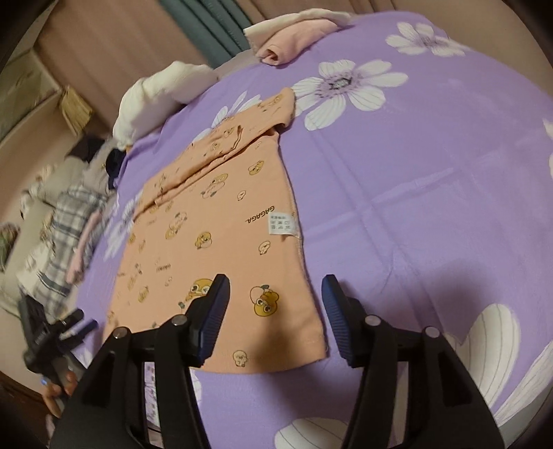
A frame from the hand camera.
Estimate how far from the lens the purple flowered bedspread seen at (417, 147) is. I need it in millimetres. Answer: 154 millimetres from the camera.
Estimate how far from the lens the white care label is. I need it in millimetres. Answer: 165 millimetres from the camera.
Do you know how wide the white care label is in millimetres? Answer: Something like 21 millimetres.
